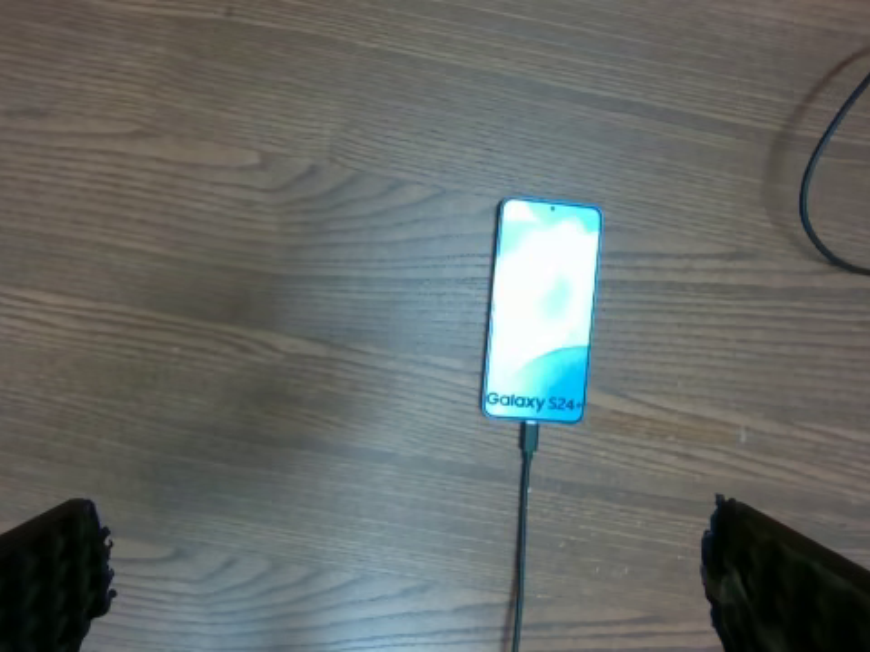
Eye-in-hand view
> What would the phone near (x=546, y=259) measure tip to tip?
156 mm
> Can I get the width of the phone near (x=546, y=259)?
74 mm
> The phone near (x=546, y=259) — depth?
421 mm
